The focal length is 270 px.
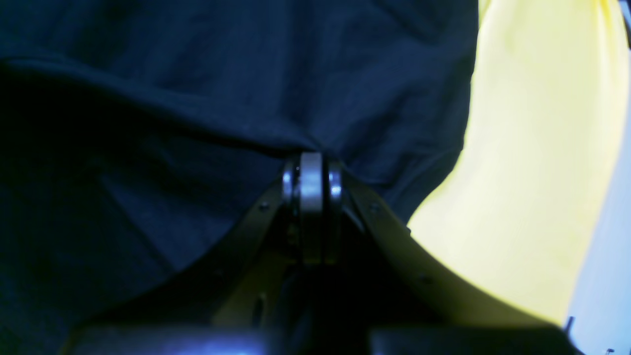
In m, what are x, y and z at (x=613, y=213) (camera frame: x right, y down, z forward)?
(0.312, 0.037, 0.278)

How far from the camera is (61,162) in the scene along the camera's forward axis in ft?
0.396

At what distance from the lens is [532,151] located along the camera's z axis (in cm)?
24.0

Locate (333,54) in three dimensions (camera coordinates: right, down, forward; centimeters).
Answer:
(1.2, -8.6, 18.7)

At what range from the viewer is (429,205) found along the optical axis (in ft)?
0.660

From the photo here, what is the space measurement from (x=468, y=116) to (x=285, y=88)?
0.149 m

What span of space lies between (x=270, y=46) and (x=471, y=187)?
0.182 meters

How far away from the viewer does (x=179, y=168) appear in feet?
0.431

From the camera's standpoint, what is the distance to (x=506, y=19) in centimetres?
23.5

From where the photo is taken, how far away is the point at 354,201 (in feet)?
0.277

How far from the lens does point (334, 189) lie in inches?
3.64

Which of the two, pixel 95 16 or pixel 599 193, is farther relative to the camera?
pixel 599 193

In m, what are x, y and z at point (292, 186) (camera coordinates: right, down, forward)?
(-0.008, 0.003, 0.095)

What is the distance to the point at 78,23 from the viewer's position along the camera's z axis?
13.6cm

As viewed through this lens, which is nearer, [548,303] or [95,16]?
[95,16]

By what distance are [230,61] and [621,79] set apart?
0.411 m

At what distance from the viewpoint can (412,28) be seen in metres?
0.209

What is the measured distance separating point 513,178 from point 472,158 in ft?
0.164

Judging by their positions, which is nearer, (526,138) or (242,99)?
(242,99)

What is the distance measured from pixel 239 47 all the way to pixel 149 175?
92 mm

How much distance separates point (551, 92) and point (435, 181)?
0.165m
